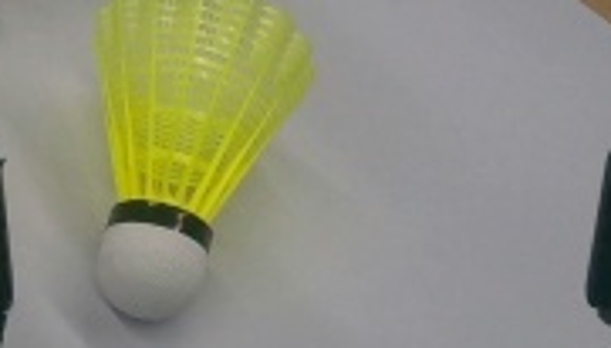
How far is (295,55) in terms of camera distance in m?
0.20

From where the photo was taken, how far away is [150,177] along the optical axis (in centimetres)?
17.9

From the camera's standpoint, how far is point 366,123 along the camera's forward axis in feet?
0.90

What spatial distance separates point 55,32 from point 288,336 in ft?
0.42

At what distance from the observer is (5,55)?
224 mm

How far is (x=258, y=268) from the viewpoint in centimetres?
20.9

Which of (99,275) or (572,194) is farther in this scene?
(572,194)

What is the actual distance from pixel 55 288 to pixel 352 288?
0.09m

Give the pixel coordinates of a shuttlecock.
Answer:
(180, 126)

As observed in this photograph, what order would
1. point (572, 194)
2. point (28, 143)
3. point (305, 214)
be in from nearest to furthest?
point (28, 143) → point (305, 214) → point (572, 194)

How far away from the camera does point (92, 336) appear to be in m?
0.17

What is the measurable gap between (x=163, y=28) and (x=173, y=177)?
39 millimetres

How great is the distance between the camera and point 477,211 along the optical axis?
0.874 feet

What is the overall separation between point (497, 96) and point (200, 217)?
0.19m

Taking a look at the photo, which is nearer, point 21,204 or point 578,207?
point 21,204

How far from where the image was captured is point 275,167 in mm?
240

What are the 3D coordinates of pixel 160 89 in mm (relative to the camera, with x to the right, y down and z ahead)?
(-38, -22, 186)

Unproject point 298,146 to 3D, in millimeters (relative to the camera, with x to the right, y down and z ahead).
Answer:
(-3, -9, 251)
